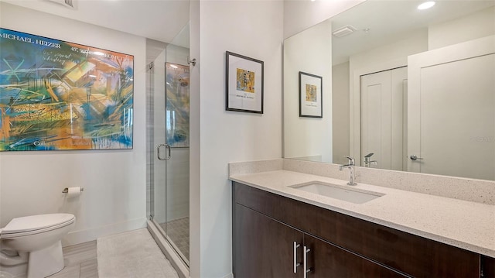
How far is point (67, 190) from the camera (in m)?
2.254
